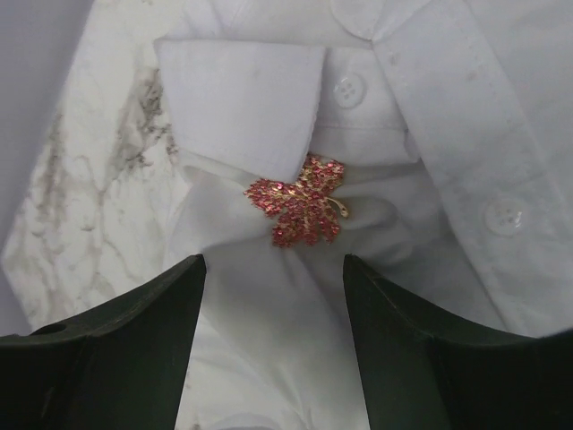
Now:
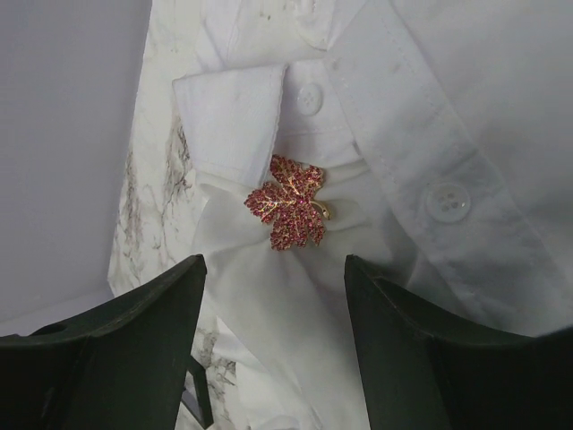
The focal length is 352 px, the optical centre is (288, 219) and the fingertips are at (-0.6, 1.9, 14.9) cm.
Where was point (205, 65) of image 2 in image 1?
[196, 28]
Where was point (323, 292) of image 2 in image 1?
[328, 292]
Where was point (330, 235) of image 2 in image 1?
[341, 233]
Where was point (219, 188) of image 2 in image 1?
[212, 173]
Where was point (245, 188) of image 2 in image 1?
[248, 177]
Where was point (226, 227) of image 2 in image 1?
[216, 217]
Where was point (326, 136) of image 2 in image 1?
[362, 133]
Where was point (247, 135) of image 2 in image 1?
[269, 120]
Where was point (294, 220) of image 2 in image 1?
[304, 216]
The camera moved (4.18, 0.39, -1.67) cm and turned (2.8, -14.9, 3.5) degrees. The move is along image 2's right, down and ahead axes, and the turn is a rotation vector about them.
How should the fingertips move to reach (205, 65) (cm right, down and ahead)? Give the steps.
Match in image 1: (196, 28)
Lens distortion: small
Without the rotation = (196, 28) rotated by (-2.8, 14.9, -3.5) degrees = (280, 59)
Parallax in x = 280 − 205 = 75 px
Pixels from centre = 280 − 288 = -8 px
Depth = (focal length × move right − pixels from centre × move ahead) ÷ parallax = (352 × 4.18 − (-8) × (-1.67)) ÷ 75 = (1471.36 − 13.36) ÷ 75 = 1458 ÷ 75 = 19.4 cm
Right of the camera = (x − centre x) × depth ÷ focal length = (205 − 288) × 19.4 ÷ 352 = -4.6 cm
Down from the camera = (y − centre y) × depth ÷ focal length = (65 − 219) × 19.4 ÷ 352 = -8.5 cm
From the fingertips = (right, down, depth) − fingertips = (-4.6, -8.5, 19.4) − (-0.6, 1.9, 14.9) = (-4.0, -10.4, 4.5) cm
Is that point where the fingertips would close? no
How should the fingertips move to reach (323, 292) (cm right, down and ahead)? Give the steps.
Match in image 1: (328, 292)
Lens distortion: small
Without the rotation = (328, 292) rotated by (-2.8, 14.9, -3.5) degrees = (432, 310)
Parallax in x = 432 − 323 = 109 px
Pixels from centre = 432 − 288 = 144 px
Depth = (focal length × move right − pixels from centre × move ahead) ÷ parallax = (352 × 4.18 − 144 × (-1.67)) ÷ 109 = (1471.36 − (-240.48)) ÷ 109 = 1711.84 ÷ 109 = 15.7 cm
Right of the camera = (x − centre x) × depth ÷ focal length = (323 − 288) × 15.7 ÷ 352 = 1.6 cm
Down from the camera = (y − centre y) × depth ÷ focal length = (292 − 219) × 15.7 ÷ 352 = 3.3 cm
From the fingertips = (right, down, depth) − fingertips = (1.6, 3.3, 15.7) − (-0.6, 1.9, 14.9) = (2.2, 1.4, 0.8) cm
Is that point where the fingertips would close? maybe
